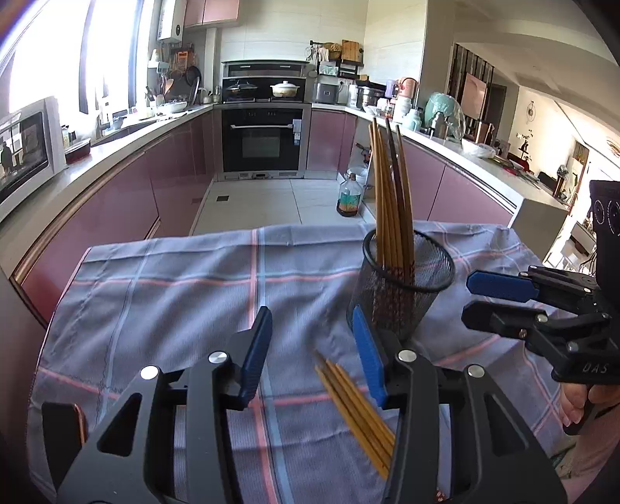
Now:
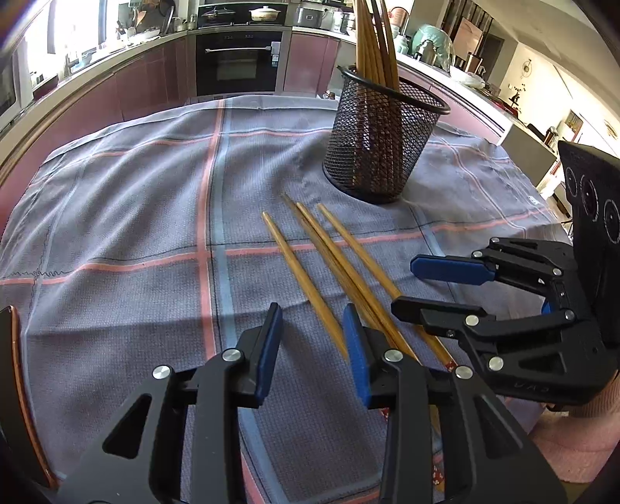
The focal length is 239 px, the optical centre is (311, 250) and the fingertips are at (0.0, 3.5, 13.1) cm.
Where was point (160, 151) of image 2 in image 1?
[204, 291]
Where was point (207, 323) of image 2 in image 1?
[263, 450]
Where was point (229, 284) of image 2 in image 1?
[278, 425]
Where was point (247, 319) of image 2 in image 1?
[290, 448]
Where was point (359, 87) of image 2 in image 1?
[377, 275]
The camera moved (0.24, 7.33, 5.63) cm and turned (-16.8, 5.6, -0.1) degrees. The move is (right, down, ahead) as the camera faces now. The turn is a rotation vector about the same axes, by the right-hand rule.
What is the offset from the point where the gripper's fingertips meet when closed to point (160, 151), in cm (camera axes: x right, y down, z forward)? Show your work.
Same point in image 1: (204, 291)
Lens distortion: too large to triangulate
Depth by eye ≈ 18.6 cm
Right of the camera ≈ -15.0 cm
Down from the camera ≈ -9.8 cm
From the fingertips = (right, down, depth) - fingertips = (-15.0, -9.8, 18.6) - (0.0, 3.5, 13.1) = (-15.0, -13.3, 5.5) cm
Would closing now pinch that exact spot? no
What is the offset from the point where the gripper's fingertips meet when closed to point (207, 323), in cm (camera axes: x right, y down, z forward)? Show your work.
Same point in image 1: (263, 450)
Lens distortion: too large to triangulate
Depth by eye ≈ 11.5 cm
Right of the camera ≈ -5.6 cm
Down from the camera ≈ 3.9 cm
From the fingertips = (right, down, depth) - fingertips = (-5.6, 3.9, 11.5) - (0.0, 3.5, 13.1) = (-5.6, 0.4, -1.6) cm
Would closing now pinch that exact spot? no
